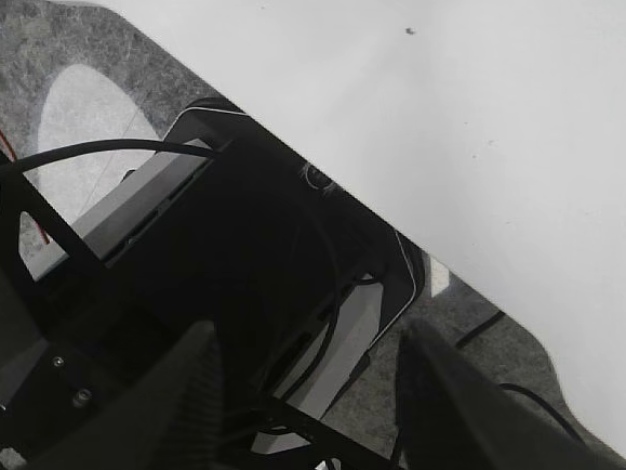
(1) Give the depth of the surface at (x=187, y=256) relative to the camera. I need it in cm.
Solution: About 61.0 cm
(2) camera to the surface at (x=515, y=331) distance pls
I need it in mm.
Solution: About 1003 mm
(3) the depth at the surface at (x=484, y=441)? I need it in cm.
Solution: About 7.3 cm
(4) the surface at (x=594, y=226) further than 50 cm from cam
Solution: No
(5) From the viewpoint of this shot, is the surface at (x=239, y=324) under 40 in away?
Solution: Yes
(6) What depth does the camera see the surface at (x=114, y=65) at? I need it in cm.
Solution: About 107.2 cm
